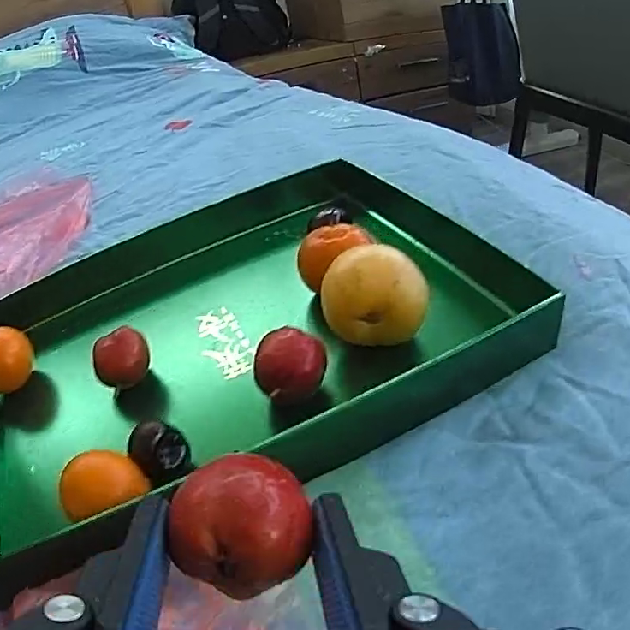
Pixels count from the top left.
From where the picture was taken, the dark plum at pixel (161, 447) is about 22 centimetres away.
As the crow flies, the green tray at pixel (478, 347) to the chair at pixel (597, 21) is 90 centimetres.
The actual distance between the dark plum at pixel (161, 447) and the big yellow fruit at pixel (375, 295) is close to 12 centimetres.
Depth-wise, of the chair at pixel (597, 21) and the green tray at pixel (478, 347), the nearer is the green tray.
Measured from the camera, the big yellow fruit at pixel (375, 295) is 24 centimetres away.
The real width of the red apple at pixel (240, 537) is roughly 3 centimetres.
